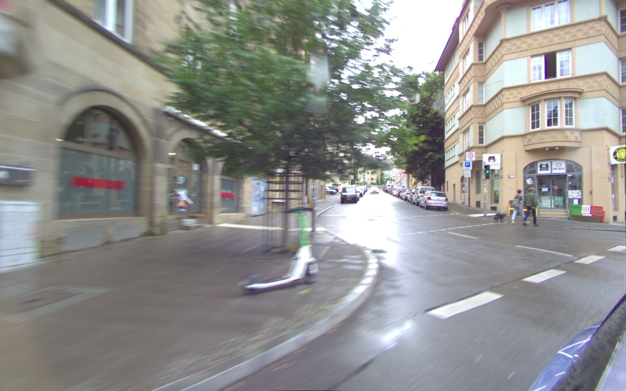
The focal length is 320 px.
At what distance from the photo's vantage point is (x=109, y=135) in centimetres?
1199

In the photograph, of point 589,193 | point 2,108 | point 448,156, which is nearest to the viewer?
point 2,108

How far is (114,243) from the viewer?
311 inches

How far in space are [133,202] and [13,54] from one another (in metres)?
7.51

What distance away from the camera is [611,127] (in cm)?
1896

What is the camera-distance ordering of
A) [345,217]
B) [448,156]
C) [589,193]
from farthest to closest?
[448,156]
[589,193]
[345,217]

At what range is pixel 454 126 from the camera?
34.9 metres

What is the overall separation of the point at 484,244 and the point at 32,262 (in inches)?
432

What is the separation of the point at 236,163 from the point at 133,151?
3.89 meters

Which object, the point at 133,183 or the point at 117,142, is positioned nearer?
the point at 117,142

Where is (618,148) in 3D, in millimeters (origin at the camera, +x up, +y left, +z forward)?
(2391, -17725, 18539)

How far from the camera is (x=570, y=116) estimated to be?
76.2ft

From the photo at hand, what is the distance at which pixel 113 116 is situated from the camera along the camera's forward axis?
27.5 ft

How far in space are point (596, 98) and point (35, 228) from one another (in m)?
26.3

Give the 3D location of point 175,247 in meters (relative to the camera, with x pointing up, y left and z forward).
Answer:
(-1.30, 3.24, 7.86)

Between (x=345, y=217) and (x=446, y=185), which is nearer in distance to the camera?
(x=345, y=217)

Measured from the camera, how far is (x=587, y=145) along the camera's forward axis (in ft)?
63.0

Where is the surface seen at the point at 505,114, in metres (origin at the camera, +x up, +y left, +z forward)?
(5.02, -13.23, 21.77)

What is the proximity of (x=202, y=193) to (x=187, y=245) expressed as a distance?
4.75 meters

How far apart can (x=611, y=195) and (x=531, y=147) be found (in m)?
4.75

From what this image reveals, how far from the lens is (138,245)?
777 centimetres

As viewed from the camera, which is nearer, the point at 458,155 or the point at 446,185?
the point at 458,155

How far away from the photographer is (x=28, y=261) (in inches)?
223
